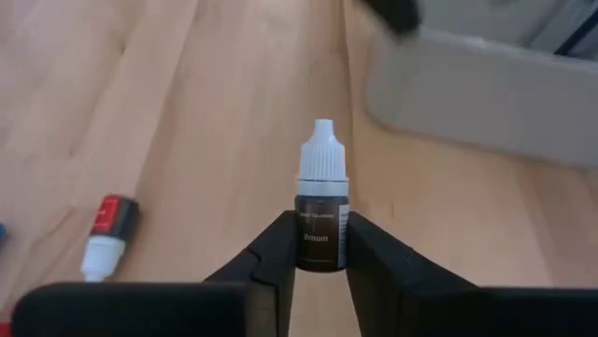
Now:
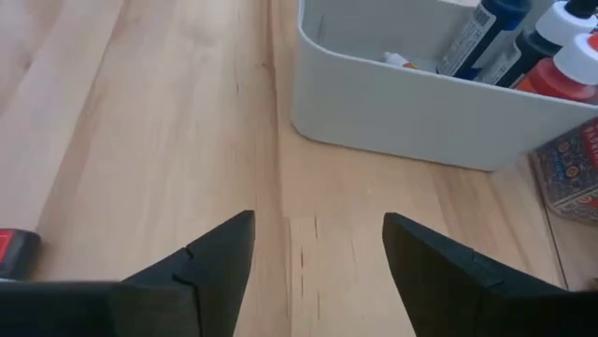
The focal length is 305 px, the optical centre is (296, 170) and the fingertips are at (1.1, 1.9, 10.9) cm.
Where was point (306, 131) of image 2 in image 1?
[384, 118]
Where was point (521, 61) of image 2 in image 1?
out of view
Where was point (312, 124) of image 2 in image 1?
[392, 110]
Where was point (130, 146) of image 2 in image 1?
[212, 124]
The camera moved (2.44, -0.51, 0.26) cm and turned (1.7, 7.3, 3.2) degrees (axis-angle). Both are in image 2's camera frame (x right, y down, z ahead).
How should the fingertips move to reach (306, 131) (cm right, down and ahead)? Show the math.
In image 1: (384, 118)
Lens distortion: small
Without the rotation = (384, 118) rotated by (-1.7, -7.3, -3.2) degrees = (340, 125)
Shift in x = 340 - 306 = 34 px
Pixels from centre = 340 - 296 = 44 px
Depth = (focal length × move right - pixels from centre × move ahead) / shift = (305 × 2.44 - 44 × 0.26) / 34 = (744.2 - 11.44) / 34 = 732.76 / 34 = 21.6 cm
Right of the camera = (x - centre x) × depth / focal length = (306 - 296) × 21.6 / 305 = 0.7 cm
Down from the camera = (y - centre y) × depth / focal length = (131 - 170) × 21.6 / 305 = -2.8 cm
Offset = (right, down, depth) - fingertips = (0.7, -2.8, 21.6) - (1.1, 1.9, 10.9) = (-0.4, -4.7, 10.7) cm
Between the fingers? no
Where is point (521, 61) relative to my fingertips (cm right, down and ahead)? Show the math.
In image 1: out of view, so can't triangulate
Depth by eye ≈ 20.4 cm
Right of the camera ≈ 15.3 cm
Down from the camera ≈ -7.4 cm
Offset = (right, down, depth) - fingertips = (15.3, -7.4, 20.4) - (1.1, 1.9, 10.9) = (14.2, -9.3, 9.5) cm
Between the fingers? no
